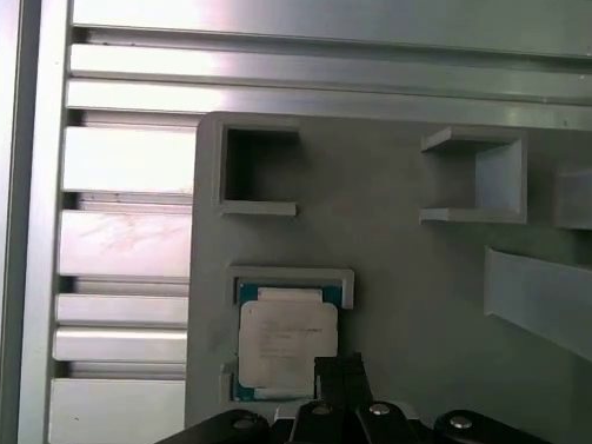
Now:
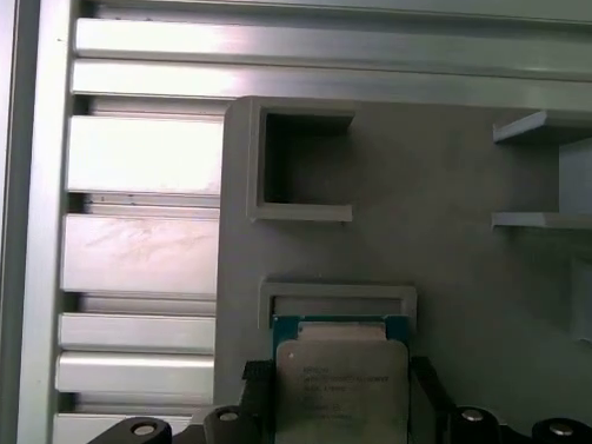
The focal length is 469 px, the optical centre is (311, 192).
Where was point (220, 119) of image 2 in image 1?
[193, 130]
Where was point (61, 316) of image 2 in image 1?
[58, 296]
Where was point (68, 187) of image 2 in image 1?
[64, 188]
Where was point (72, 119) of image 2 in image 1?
[67, 130]
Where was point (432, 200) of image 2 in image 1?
[369, 199]
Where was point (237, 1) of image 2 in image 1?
[205, 31]
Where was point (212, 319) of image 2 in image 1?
[186, 298]
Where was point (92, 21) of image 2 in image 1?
[84, 46]
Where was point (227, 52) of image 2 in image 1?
[198, 74]
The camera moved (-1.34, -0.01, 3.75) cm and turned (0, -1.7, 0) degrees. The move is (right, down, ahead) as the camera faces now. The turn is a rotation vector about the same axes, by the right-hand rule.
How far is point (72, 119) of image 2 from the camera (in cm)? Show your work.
In image 1: (67, 130)
Lens distortion: small
Without the rotation = (67, 130) rotated by (0, 1.7, 0) degrees = (84, 131)
Shift in x = 84 - 72 = 12 px
Pixels from centre = 84 - 311 = -227 px
Depth = (focal length * move right - pixels from centre * move ahead) / shift = (469 * (-1.34) - (-227) * 3.75) / 12 = (-628.46 - (-851.25)) / 12 = 222.79 / 12 = 18.6 cm
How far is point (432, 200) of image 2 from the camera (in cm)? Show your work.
In image 1: (369, 199)
Lens distortion: small
Without the rotation = (369, 199) rotated by (0, 1.7, 0) degrees = (383, 199)
Shift in x = 383 - 432 = -49 px
Pixels from centre = 383 - 311 = 72 px
Depth = (focal length * move right - pixels from centre * move ahead) / shift = (469 * (-1.34) - 72 * 3.75) / (-49) = (-628.46 - 270) / (-49) = -898.46 / (-49) = 18.3 cm
